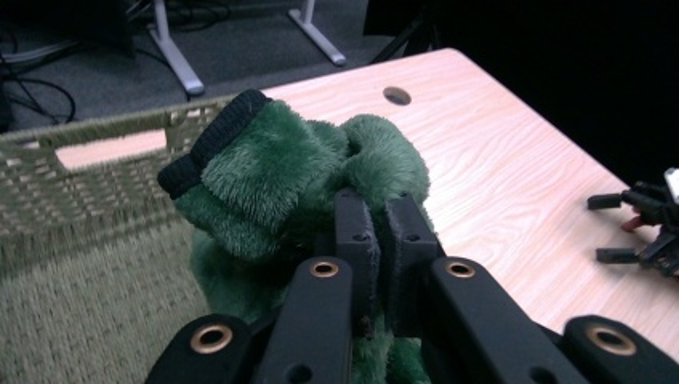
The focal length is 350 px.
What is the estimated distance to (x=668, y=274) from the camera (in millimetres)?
422

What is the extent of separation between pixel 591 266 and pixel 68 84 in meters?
1.682

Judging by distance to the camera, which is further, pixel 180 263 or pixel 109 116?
pixel 109 116

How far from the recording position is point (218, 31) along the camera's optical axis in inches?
66.86

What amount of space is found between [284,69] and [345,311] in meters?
1.700

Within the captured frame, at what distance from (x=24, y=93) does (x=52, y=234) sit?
1.314 meters

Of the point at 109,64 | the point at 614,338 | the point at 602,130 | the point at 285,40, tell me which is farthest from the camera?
the point at 285,40

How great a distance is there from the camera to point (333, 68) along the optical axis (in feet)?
5.690

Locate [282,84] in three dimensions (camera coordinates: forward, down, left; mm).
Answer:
(1562, -485, 249)

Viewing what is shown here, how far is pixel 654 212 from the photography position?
46.0cm

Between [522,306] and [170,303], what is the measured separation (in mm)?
371

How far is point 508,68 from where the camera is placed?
4.335 ft

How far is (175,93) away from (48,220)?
1.230 m

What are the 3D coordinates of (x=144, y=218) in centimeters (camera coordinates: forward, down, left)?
(34.7, 2.7, 19.4)

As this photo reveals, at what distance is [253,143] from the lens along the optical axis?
0.122 meters

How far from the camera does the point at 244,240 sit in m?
0.116

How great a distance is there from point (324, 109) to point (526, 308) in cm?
37.0

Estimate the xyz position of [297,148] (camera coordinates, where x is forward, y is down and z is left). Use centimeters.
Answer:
(12.3, -1.5, 1.4)

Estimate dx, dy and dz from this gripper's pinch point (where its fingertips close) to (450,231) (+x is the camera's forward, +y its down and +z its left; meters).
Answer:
(0.323, 0.043, -0.131)

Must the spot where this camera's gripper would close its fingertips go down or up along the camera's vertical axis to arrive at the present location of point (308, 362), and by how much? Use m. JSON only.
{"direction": "down", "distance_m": 0.018}

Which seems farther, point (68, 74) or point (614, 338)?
point (68, 74)

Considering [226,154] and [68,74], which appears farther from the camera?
[68,74]

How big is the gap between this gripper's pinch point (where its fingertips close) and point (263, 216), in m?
0.035

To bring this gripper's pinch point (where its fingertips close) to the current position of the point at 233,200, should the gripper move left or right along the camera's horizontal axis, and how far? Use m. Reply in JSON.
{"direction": "left", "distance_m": 0.045}

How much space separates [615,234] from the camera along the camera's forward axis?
0.505m

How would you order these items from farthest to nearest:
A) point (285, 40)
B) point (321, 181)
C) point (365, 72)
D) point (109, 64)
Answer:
point (285, 40) > point (109, 64) > point (365, 72) > point (321, 181)

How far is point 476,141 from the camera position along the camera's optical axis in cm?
56.0
